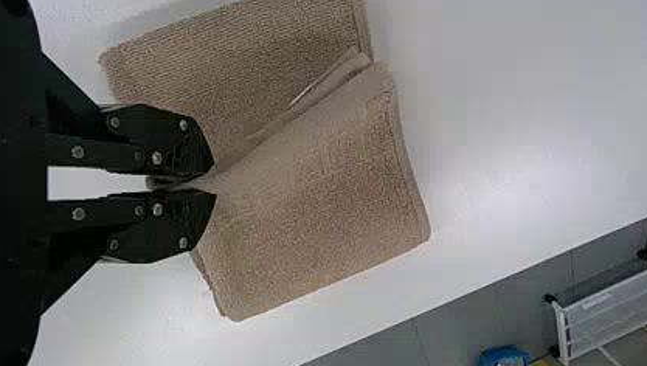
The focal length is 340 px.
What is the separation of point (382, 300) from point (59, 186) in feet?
1.020

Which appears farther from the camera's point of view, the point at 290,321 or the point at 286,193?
the point at 290,321

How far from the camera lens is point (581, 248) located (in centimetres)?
153.2

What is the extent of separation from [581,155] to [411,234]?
0.199 meters

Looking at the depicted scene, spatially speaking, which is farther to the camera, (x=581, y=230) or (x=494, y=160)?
(x=581, y=230)

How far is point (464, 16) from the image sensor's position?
0.271m

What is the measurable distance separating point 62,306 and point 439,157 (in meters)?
0.367

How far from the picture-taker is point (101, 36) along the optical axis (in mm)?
238

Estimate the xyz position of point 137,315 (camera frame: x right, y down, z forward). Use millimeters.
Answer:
(-175, 125, 318)

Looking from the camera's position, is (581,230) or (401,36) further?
(581,230)

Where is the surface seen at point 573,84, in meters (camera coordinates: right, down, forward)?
(0.234, -0.092, 0.308)

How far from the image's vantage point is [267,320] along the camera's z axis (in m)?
0.344

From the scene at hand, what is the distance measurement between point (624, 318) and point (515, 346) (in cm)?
53.5

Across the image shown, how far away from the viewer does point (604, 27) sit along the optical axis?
0.293m

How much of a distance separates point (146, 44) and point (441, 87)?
23.3 cm

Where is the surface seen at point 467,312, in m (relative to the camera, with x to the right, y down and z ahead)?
(0.668, 0.600, 1.542)

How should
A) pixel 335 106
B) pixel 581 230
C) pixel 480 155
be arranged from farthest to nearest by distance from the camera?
1. pixel 581 230
2. pixel 480 155
3. pixel 335 106

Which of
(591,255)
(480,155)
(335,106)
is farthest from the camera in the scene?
(591,255)

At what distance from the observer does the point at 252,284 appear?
295 mm

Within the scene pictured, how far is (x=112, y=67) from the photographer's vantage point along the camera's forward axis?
24.0cm

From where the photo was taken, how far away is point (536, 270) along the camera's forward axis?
1.529 meters

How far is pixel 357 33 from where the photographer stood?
10.25 inches

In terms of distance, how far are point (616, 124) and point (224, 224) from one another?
0.391 metres
